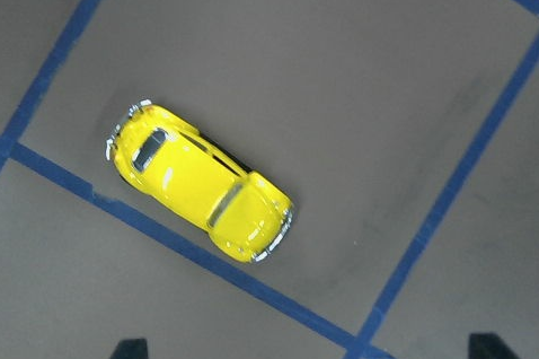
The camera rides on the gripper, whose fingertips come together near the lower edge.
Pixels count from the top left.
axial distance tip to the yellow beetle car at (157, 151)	0.13 m
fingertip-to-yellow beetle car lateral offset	left 0.07 m
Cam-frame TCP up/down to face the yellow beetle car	up
